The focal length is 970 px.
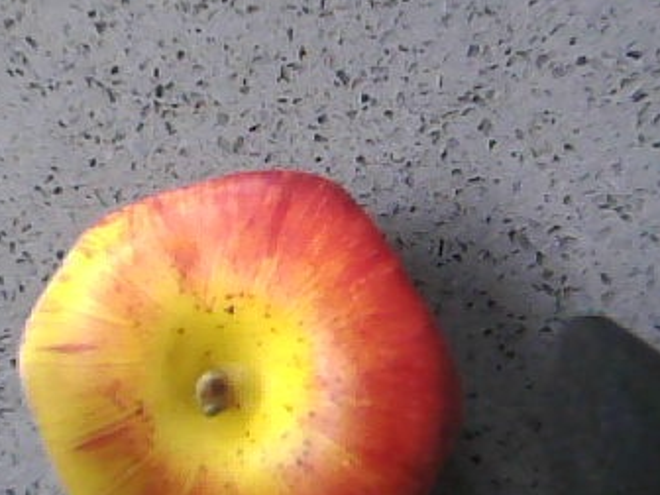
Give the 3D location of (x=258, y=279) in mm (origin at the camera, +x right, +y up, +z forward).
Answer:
(-11, -5, 145)

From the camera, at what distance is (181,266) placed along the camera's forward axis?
0.475 feet

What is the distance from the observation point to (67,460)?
140mm

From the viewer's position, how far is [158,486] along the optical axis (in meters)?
0.14

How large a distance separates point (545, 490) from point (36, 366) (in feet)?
0.36

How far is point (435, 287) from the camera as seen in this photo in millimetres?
209

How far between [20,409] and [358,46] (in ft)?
0.35

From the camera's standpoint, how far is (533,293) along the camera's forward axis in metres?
0.21

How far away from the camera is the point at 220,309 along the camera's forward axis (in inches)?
5.75

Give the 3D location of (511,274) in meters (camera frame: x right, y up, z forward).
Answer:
(0.038, -0.005, 0.210)

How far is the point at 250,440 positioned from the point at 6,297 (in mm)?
87

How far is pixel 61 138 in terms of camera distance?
0.689 ft

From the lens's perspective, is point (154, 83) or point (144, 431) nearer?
point (144, 431)

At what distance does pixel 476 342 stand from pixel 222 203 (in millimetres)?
80

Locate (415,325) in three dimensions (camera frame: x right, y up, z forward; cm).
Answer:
(1.2, -1.1, 14.5)

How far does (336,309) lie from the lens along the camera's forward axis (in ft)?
0.47

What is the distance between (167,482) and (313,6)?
116 millimetres

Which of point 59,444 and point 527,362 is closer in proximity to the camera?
point 59,444

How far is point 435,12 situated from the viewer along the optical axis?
0.705 feet

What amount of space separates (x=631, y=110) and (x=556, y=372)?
0.371 feet
